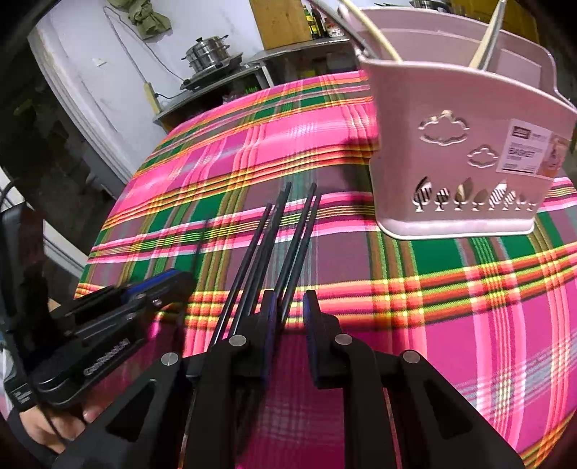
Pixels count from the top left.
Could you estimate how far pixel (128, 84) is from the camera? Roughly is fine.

about 78cm

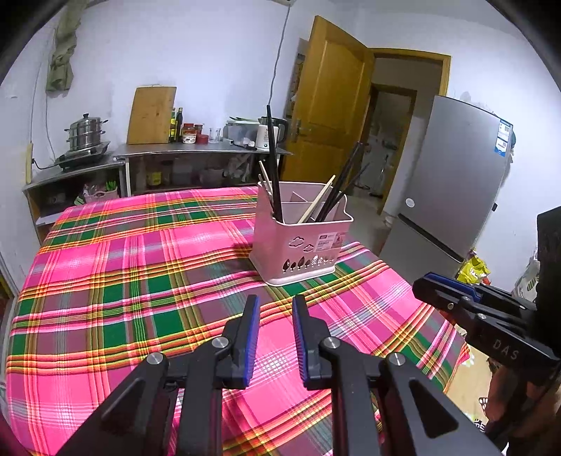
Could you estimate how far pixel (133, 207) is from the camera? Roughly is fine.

about 47cm

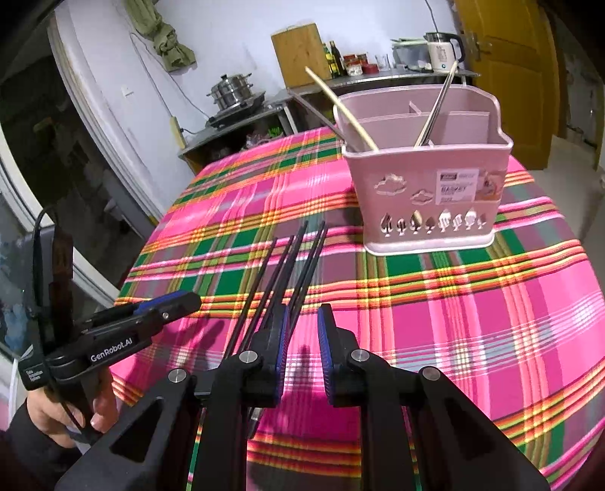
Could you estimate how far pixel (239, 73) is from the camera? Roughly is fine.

about 123cm

